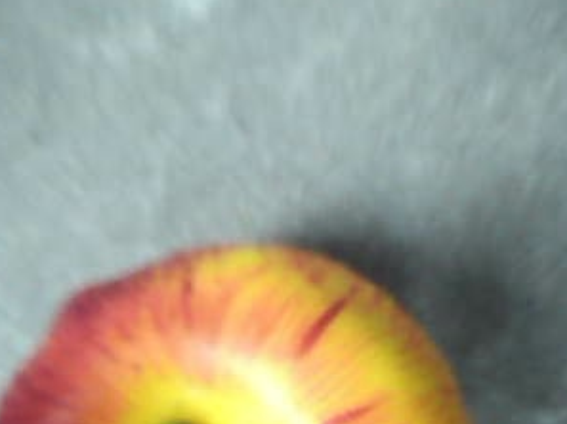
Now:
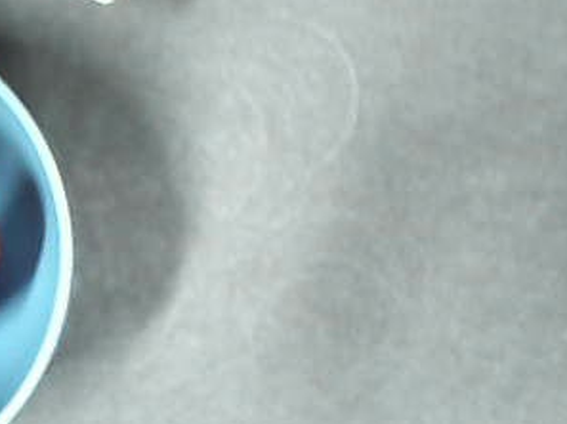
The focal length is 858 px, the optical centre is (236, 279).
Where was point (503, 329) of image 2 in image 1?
out of view
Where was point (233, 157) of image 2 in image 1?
out of view
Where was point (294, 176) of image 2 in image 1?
out of view
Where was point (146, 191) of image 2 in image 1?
out of view
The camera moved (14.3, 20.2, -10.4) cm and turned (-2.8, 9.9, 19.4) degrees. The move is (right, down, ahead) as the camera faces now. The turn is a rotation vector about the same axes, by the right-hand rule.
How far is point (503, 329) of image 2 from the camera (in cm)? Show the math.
In image 1: out of view, so can't triangulate
Estimated depth ≈ 25.8 cm
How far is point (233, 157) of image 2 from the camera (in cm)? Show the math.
In image 1: out of view, so can't triangulate
Estimated depth ≈ 26.3 cm
